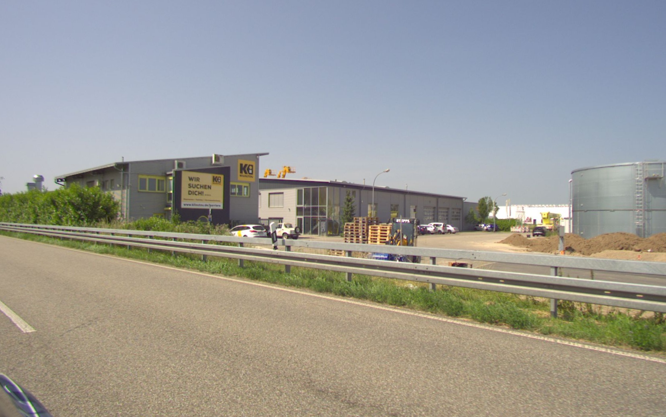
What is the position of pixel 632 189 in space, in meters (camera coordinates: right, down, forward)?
(23.32, -1.45, 30.35)

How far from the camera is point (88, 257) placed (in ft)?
48.5

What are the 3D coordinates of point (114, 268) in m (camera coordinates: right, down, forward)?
(-6.10, 1.62, 11.42)

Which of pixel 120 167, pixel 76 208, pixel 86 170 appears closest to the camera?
pixel 76 208

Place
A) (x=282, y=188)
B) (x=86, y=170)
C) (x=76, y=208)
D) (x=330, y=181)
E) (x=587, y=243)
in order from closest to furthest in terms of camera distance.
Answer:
(x=76, y=208)
(x=587, y=243)
(x=86, y=170)
(x=330, y=181)
(x=282, y=188)

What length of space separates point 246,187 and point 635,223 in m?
34.8

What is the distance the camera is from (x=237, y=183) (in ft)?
130

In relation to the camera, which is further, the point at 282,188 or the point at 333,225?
the point at 282,188

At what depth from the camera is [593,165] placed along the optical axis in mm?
32779

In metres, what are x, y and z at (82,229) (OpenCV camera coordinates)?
(-12.63, 1.05, 20.66)

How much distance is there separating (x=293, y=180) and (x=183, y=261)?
39.9m

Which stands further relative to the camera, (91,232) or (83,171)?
(83,171)

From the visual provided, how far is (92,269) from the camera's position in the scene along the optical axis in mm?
11520

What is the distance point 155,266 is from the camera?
38.8 ft

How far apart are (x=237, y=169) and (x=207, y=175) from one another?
4227 millimetres

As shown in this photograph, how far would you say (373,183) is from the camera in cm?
4676

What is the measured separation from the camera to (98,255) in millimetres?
15467

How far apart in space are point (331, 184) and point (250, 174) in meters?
12.1

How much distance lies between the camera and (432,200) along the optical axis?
71014 mm

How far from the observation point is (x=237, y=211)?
3943 cm

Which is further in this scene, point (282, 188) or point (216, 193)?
point (282, 188)

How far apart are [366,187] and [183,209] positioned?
2633cm

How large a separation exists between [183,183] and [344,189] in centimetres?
2215
